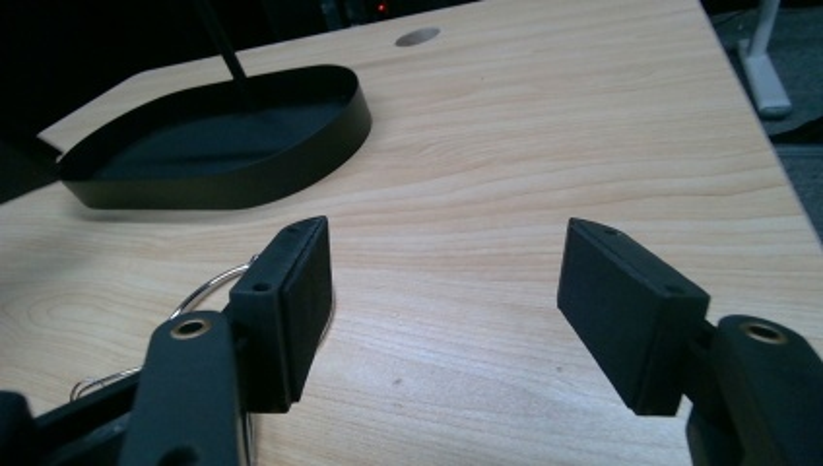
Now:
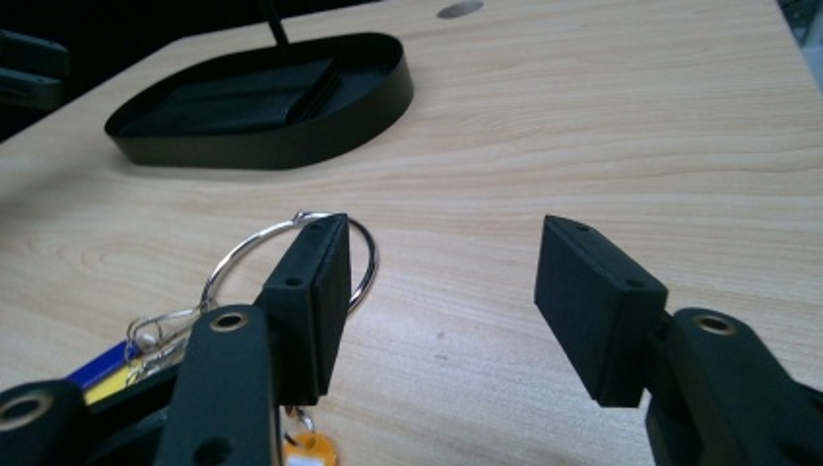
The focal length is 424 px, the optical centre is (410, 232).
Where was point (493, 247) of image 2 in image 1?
[449, 284]
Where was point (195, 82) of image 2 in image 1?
[152, 119]
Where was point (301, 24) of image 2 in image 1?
[263, 54]
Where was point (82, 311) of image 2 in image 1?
[24, 373]
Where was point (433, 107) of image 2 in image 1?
[391, 138]
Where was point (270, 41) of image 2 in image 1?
[228, 75]
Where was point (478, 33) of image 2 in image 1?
[435, 61]
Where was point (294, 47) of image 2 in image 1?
[252, 81]
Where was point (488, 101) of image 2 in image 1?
[444, 131]
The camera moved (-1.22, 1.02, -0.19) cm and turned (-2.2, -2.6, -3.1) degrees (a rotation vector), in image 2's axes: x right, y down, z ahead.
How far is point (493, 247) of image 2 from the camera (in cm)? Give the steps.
Same point in image 1: (449, 284)
Lens distortion: small
Corrected for the turn = (449, 284) rotated by (2.2, 2.6, 3.1) degrees = (466, 270)
Shift in x = 466 - 493 = -27 px
Pixels from centre = 466 - 410 = 56 px
Depth = (focal length * move right - pixels from centre * move ahead) / shift = (424 * (-1.22) - 56 * (-0.19)) / (-27) = (-517.28 - (-10.64)) / (-27) = -506.64 / (-27) = 18.8 cm
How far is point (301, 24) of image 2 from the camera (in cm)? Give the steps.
Same point in image 1: (263, 54)
Lens distortion: small
Corrected for the turn = (263, 54) rotated by (2.2, 2.6, 3.1) degrees = (292, 30)
Shift in x = 292 - 301 = -9 px, too small to triangulate
Estimated depth ≈ 57.5 cm
